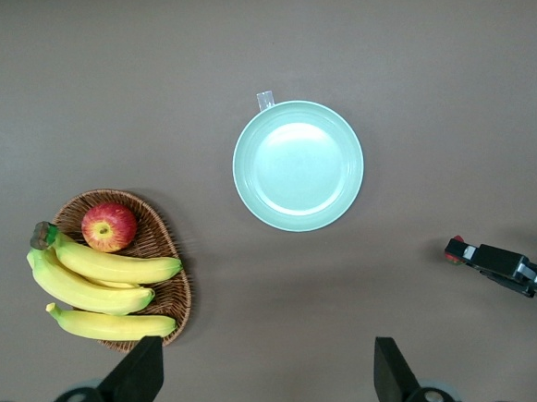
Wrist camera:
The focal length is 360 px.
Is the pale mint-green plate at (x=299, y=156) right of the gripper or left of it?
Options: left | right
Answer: right
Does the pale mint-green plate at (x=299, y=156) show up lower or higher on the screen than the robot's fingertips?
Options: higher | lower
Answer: higher
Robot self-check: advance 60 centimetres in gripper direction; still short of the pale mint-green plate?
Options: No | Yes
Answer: No
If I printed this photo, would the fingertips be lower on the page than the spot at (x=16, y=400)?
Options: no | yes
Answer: no
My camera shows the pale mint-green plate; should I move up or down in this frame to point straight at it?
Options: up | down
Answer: up
